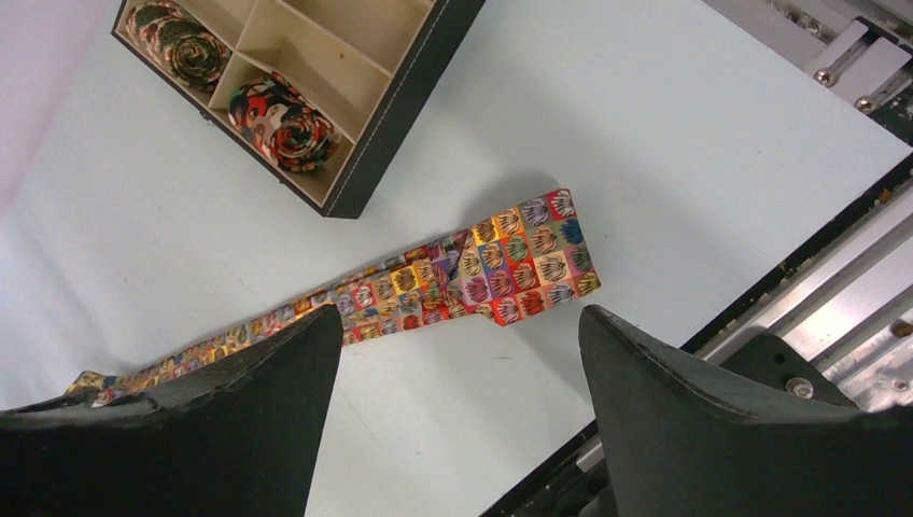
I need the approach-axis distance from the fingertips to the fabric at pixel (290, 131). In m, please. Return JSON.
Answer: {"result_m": 0.237}
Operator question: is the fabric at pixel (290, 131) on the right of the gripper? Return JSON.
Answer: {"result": false}
